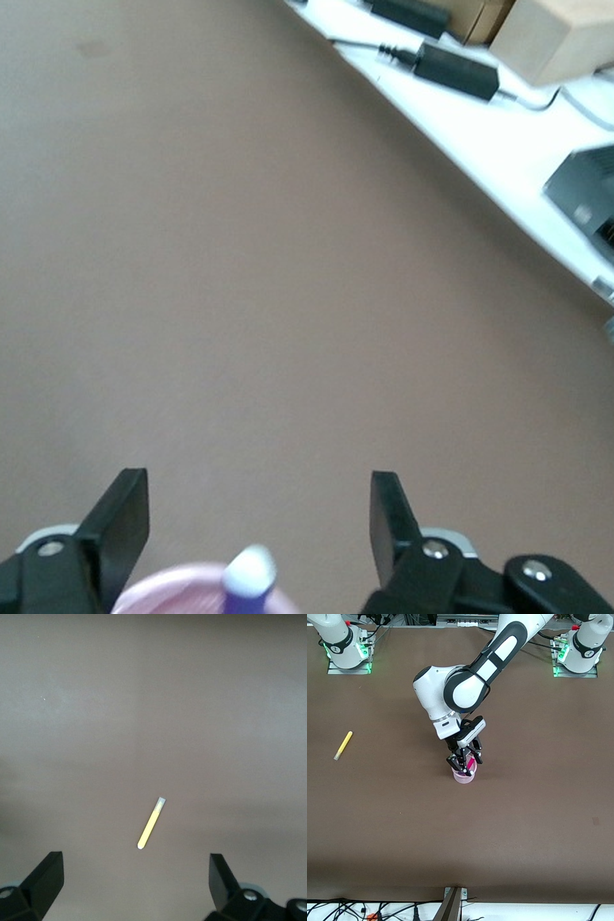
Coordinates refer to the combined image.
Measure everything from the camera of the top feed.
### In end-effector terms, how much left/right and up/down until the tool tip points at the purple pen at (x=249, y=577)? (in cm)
Left 0.8 cm / down 6.4 cm.

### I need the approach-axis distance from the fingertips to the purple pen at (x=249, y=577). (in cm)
Roughly 5.4 cm.

